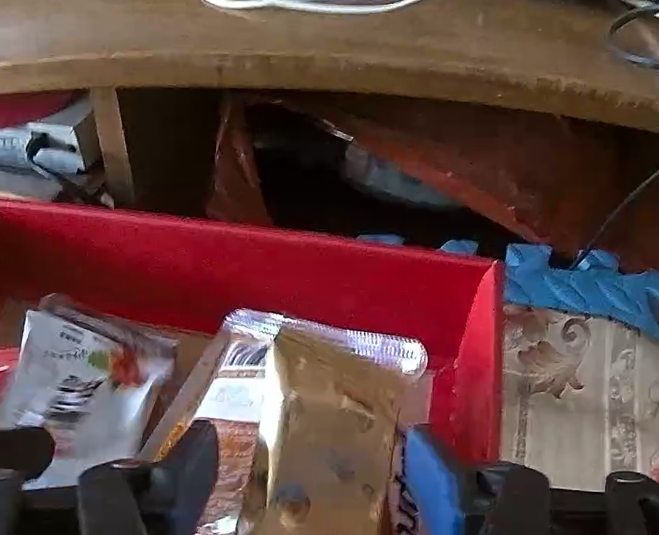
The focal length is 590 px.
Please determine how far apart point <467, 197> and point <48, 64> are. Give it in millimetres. The distance is about 245 millimetres.
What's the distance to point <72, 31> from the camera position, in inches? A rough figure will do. I'd estimate 11 inches.
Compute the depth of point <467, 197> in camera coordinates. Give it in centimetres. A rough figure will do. That's 35 centimetres.
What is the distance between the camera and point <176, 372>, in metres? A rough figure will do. About 0.27 metres.
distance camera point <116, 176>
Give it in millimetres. About 348 millimetres from the camera.
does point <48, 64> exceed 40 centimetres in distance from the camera Nope
